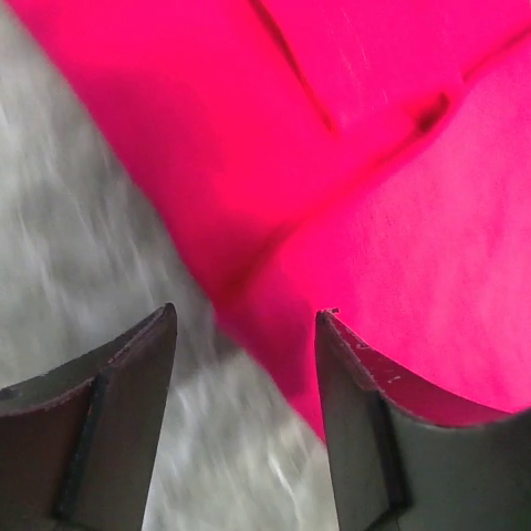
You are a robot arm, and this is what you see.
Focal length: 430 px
Query: To get my fingers lined up with the red cloth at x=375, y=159, which way and how far do I move sideways in inches?
Result: Close to 2.0 inches right.
Query: In the direction the gripper is pointing, how far off is the red cloth in inches?
Result: Still 2.5 inches.
